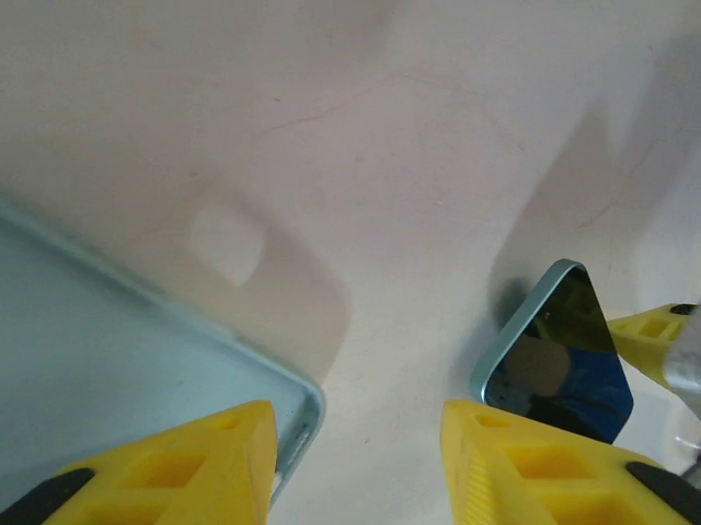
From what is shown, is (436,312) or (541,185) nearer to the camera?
(436,312)

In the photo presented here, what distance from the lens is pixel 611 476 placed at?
0.060m

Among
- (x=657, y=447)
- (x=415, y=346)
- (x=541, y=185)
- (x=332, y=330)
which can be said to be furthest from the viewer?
(x=657, y=447)

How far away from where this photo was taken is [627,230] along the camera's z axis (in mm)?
246

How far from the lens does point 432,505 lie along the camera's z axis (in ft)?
0.616

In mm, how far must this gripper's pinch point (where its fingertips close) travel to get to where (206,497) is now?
42

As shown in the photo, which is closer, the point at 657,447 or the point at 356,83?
the point at 356,83

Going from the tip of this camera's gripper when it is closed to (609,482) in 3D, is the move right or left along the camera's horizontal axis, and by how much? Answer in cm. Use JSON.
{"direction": "right", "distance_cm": 3.4}

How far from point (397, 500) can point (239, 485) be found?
0.129m

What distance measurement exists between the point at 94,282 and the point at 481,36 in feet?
0.504

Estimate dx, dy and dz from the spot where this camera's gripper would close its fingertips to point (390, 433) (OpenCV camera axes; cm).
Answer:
(1.4, 3.2, 7.4)

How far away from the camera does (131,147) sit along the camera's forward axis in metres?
0.104

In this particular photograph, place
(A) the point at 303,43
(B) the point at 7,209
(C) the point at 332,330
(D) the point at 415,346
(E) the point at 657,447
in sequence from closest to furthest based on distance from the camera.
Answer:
(B) the point at 7,209 → (A) the point at 303,43 → (C) the point at 332,330 → (D) the point at 415,346 → (E) the point at 657,447

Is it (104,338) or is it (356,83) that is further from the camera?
(356,83)

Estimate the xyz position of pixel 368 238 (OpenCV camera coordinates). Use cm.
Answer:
(0.6, -0.8, 14.7)

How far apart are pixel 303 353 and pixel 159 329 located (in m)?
0.047

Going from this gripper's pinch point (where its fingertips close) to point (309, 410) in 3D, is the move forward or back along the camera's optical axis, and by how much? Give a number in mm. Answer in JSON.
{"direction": "forward", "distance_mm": 46}

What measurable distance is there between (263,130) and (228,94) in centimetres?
1.3

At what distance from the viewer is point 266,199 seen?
12.5cm

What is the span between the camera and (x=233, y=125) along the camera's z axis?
116 millimetres

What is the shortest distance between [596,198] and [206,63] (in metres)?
0.201

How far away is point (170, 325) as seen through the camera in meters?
0.111

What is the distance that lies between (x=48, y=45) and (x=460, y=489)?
124 millimetres

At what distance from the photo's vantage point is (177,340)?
11.2 centimetres

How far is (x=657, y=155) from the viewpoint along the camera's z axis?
9.95 inches

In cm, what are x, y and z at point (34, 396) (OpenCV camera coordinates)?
(-7.1, 3.0, 9.5)

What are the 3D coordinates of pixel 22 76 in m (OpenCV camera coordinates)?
(-0.070, -0.039, 0.090)
